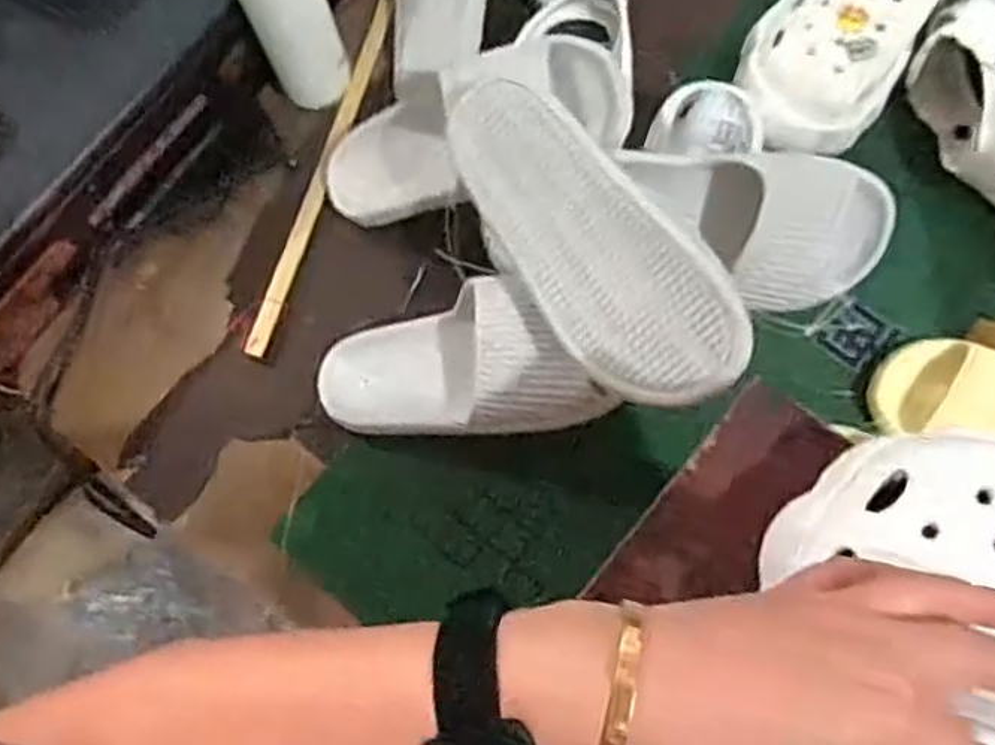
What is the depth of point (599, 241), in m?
0.587
